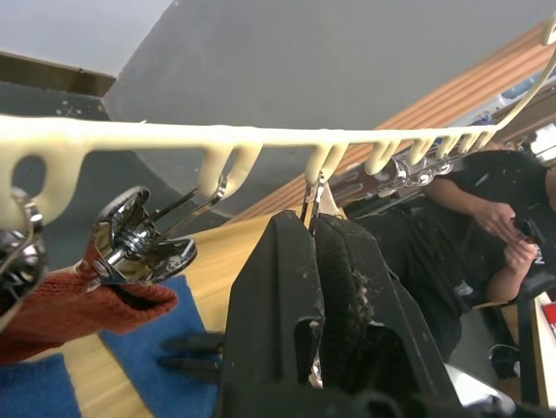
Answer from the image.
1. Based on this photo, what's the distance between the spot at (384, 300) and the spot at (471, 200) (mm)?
1131 mm
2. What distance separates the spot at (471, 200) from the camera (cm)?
106.6 cm
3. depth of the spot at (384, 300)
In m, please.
0.066 m
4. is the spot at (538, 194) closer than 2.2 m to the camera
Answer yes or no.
yes
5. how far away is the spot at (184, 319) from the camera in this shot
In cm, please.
35.6 cm
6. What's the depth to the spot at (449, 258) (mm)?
1196 mm
